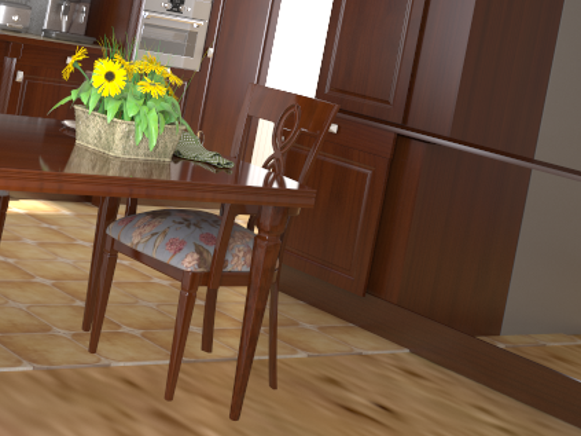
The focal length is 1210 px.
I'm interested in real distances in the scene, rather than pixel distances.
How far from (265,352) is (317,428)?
66cm

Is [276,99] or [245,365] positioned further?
[276,99]

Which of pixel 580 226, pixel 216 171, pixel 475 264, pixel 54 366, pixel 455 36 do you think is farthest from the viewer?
pixel 580 226

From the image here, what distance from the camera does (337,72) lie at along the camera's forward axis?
5.21 meters

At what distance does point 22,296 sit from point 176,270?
152cm

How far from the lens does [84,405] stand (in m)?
3.41

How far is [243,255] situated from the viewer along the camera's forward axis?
3.02m

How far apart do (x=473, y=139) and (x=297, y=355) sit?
3.91 feet

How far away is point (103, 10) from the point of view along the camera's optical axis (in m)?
6.34

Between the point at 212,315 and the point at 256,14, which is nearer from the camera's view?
the point at 212,315

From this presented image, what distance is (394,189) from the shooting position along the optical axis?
15.9 feet

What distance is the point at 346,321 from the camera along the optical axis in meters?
4.99

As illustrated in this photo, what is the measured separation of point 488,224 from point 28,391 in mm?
2326

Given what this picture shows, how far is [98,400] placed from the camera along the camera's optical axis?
3.46 m

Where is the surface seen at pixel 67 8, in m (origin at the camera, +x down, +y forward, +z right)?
(-1.06, 6.11, -1.14)

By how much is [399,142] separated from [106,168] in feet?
8.10

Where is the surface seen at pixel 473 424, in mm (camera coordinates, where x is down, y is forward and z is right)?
(628, 4050, 560)

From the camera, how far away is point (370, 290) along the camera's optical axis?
16.1 feet

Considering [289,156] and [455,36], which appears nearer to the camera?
[455,36]

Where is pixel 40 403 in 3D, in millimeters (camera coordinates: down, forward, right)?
(496, 3336, -674)

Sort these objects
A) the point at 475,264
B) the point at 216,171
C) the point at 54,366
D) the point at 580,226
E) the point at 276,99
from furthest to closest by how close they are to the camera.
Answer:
the point at 580,226 → the point at 475,264 → the point at 54,366 → the point at 276,99 → the point at 216,171

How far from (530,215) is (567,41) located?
2.43 feet

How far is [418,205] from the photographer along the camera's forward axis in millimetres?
4780
